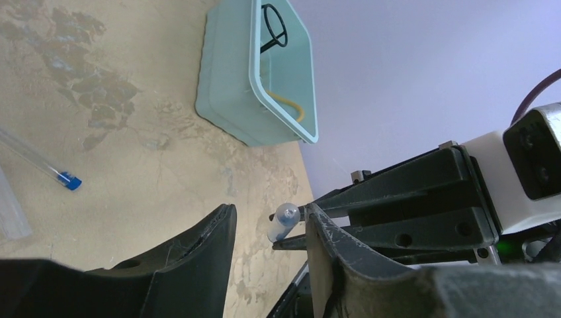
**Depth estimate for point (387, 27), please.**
27.0 in

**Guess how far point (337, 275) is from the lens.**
2.6 in

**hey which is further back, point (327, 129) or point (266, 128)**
point (327, 129)

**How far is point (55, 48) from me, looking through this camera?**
12.1 in

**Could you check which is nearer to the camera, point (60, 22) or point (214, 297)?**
point (214, 297)

